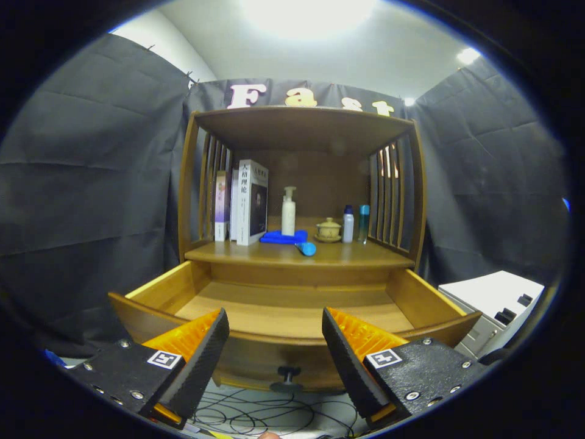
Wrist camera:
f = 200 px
Report the depth value at the surface at (152, 204).
A. 0.850 m
B. 1.246 m
A.

How far into the scene is the surface at (306, 185), counting from the camera?
A. 0.737 m
B. 0.438 m
A.

farther from camera: the surface at (293, 371) than the surface at (210, 366)?
A. Yes
B. No
A.

